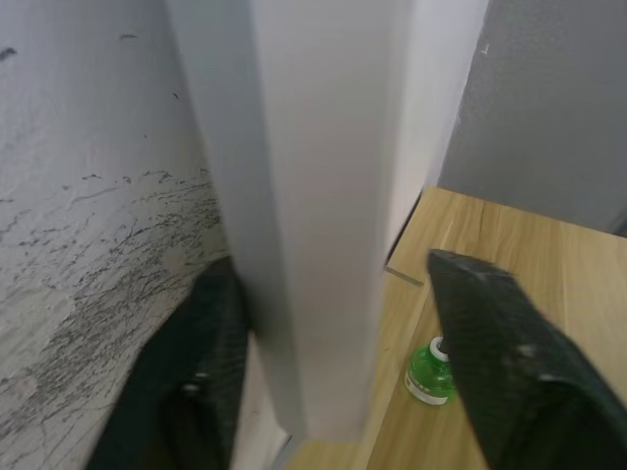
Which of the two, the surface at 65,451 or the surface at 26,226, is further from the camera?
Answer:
the surface at 65,451
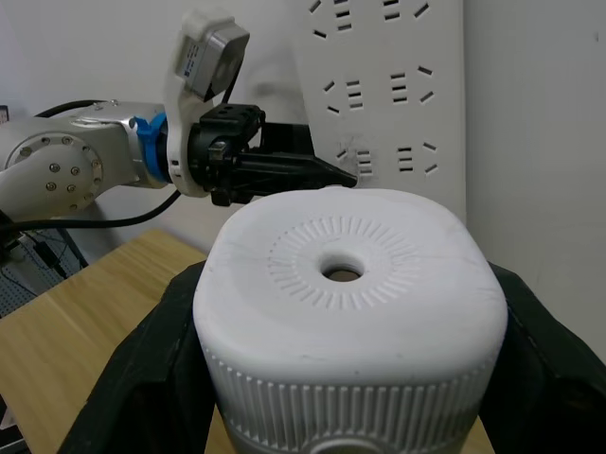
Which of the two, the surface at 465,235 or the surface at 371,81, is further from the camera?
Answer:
the surface at 371,81
